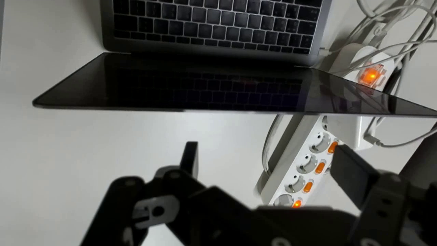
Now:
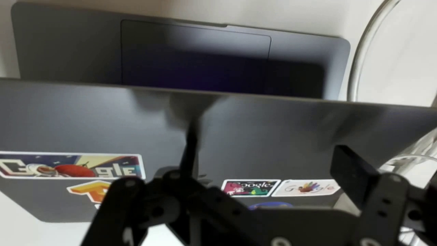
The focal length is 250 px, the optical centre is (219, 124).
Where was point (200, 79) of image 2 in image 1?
out of view
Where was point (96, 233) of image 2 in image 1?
on the gripper
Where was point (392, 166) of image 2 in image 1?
[382, 23]
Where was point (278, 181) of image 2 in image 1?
out of view
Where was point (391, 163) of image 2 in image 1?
[381, 19]
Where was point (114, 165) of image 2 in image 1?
out of view
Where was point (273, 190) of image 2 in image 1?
out of view
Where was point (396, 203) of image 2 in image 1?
on the gripper
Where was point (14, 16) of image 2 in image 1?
out of view
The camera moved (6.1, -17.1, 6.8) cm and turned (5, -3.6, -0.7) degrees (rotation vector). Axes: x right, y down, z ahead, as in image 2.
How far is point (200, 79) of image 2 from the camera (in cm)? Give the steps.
Same point in image 1: out of view, so can't triangulate
Depth by eye ≈ 24.2 cm
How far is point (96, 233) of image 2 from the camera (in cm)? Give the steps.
Same point in image 1: it moves with the camera, so can't triangulate
Depth by eye ≈ 8.0 cm
